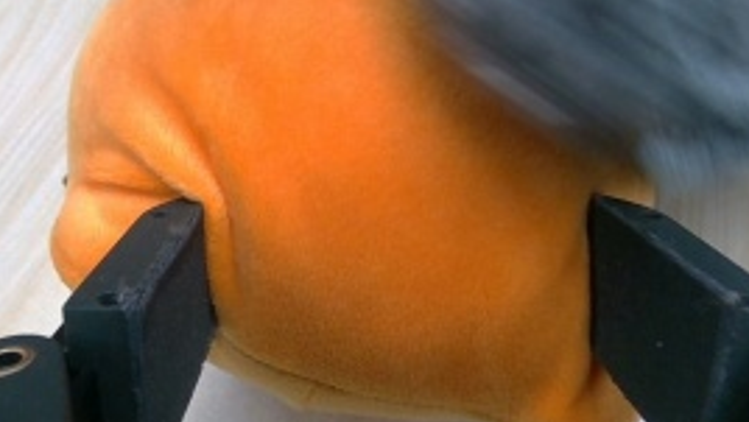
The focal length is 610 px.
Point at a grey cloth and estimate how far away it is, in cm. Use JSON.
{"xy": [686, 1], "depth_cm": 8.5}
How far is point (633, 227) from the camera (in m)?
0.086
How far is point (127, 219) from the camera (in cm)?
9.6
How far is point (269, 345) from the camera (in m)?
0.094
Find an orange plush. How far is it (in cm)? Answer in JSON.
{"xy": [275, 102], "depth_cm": 8.7}
